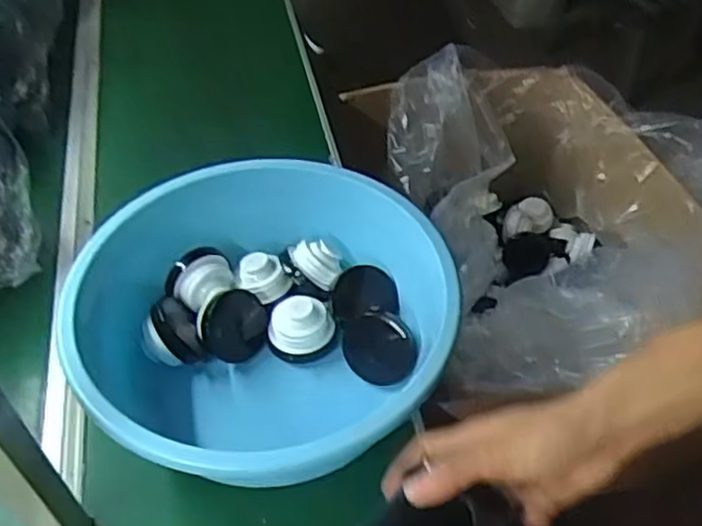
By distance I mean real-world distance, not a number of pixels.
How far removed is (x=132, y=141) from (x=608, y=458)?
3.294 ft

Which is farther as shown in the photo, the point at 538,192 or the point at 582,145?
the point at 538,192

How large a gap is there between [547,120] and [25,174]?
30.83 inches

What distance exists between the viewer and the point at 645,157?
102.4 cm

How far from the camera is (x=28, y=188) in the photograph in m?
0.82

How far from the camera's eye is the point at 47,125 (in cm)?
104.2

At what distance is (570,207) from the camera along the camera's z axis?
1.22 meters

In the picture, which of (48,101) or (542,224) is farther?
(542,224)

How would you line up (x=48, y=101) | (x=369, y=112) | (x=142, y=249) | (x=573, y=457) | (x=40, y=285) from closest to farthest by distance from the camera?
(x=573, y=457)
(x=142, y=249)
(x=40, y=285)
(x=48, y=101)
(x=369, y=112)

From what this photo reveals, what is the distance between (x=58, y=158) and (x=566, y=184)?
31.09 inches

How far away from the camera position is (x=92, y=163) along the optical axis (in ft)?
3.51

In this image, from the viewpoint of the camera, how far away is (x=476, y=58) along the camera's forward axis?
115.5 cm

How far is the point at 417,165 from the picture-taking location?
112.7 cm

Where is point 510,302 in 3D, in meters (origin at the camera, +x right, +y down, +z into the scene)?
(0.190, 0.048, 0.863)

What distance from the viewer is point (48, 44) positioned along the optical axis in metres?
1.07

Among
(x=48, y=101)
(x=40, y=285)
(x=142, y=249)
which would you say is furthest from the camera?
(x=48, y=101)

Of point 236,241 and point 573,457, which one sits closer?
point 573,457

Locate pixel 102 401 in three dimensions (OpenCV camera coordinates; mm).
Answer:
(-201, 112, 588)

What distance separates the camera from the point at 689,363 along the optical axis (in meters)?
0.43

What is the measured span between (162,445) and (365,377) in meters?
0.25

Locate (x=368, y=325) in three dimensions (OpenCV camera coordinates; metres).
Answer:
(0.019, 0.067, 0.784)

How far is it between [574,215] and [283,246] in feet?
1.98

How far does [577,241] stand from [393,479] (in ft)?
2.66
